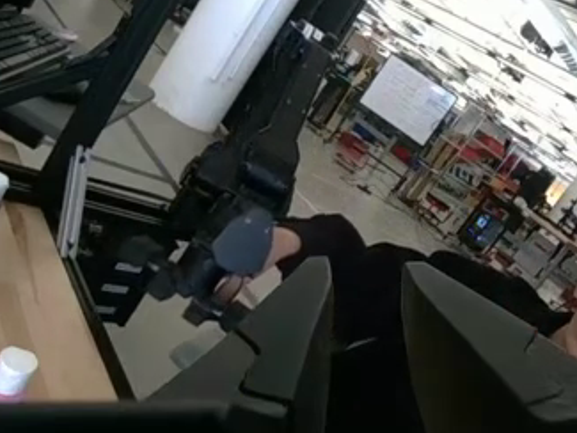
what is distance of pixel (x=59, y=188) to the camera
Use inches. 26.9 in
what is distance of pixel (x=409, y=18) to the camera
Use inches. 167.9 in
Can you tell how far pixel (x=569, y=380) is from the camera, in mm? 62 mm
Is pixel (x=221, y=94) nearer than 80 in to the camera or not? No
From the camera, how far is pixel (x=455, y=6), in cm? 420.8 cm
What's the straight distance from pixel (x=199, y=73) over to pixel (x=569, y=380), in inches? 137.3 in
